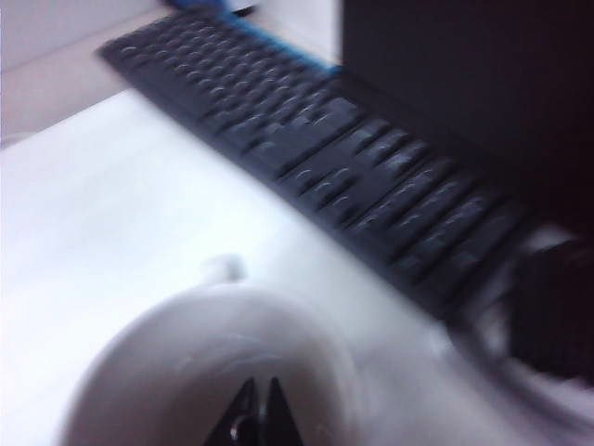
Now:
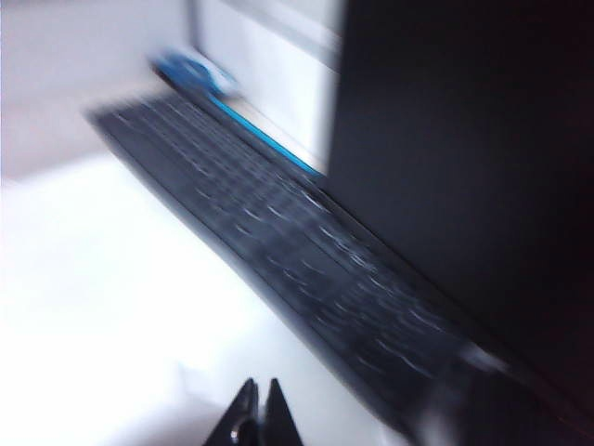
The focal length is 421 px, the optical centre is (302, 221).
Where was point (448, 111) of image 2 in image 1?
out of view
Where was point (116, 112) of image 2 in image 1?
[123, 44]
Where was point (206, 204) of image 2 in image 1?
[227, 123]
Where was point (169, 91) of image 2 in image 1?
[178, 13]
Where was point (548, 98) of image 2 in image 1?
out of view
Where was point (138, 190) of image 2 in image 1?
[158, 122]
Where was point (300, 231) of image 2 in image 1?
[331, 136]
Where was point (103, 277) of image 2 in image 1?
[134, 211]
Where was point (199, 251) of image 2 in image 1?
[227, 174]
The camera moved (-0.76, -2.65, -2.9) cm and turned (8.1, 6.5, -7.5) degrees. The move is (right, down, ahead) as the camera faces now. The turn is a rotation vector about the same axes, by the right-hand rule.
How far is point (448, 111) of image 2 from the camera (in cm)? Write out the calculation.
In image 1: out of view, so can't triangulate
Depth by eye: about 19.2 cm
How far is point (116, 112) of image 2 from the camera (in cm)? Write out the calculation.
In image 1: (123, 44)
Lens distortion: small
With the camera's turn undone = (123, 44) rotated by (-8.1, -6.5, 7.5) degrees = (96, 79)
Parallax in y = 79 - 112 = -33 px
Pixels from centre = 79 - 221 = -142 px
Depth = (focal length * move down - pixels from centre * move ahead) / parallax = (421 * (-2.65) - (-142) * (-2.9)) / (-33) = (-1115.65 - 411.8) / (-33) = -1527.45 / (-33) = 46.3 cm
